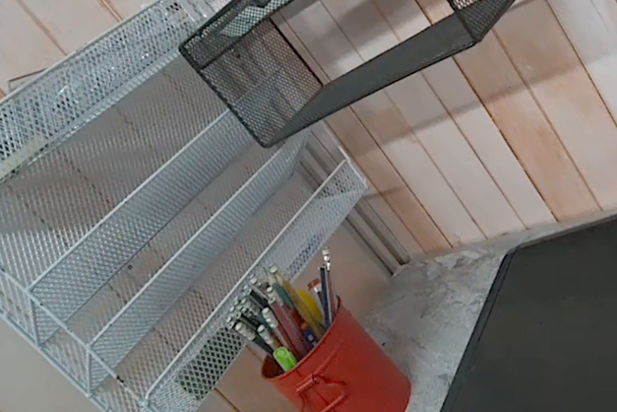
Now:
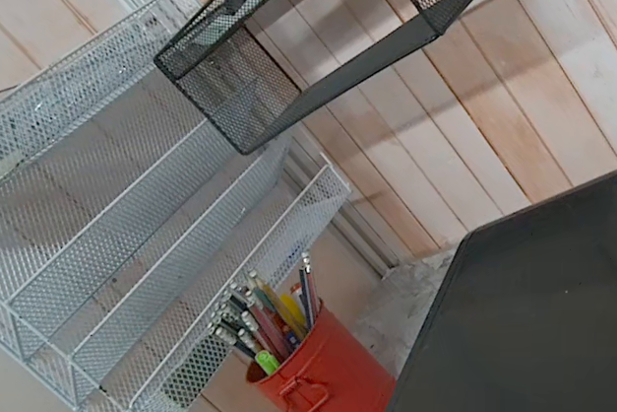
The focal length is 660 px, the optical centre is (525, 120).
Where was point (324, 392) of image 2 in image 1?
[340, 391]
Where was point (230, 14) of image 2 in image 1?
[259, 6]
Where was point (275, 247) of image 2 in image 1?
[291, 241]
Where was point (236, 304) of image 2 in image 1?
[256, 299]
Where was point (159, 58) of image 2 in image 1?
[185, 46]
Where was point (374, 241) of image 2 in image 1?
[386, 238]
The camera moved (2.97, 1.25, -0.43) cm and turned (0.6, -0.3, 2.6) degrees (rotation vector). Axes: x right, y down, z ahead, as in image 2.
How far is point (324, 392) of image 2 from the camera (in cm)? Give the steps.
Same point in image 1: (340, 391)
Lens distortion: small, but non-square pixels can throw off triangulation
Depth by eye ≈ 62.9 cm
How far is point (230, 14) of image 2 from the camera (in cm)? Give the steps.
Same point in image 1: (259, 6)
Lens distortion: small, but non-square pixels can throw off triangulation
Depth by eye ≈ 60.9 cm
